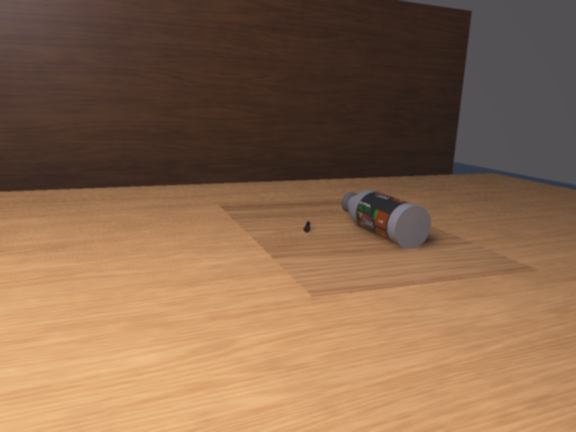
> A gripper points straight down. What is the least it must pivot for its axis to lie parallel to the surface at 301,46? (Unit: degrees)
0°.
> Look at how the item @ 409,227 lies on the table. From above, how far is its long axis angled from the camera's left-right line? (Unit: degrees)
66°.
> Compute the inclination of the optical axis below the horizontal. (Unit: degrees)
14°.
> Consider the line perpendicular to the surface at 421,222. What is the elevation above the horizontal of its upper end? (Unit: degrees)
0°.
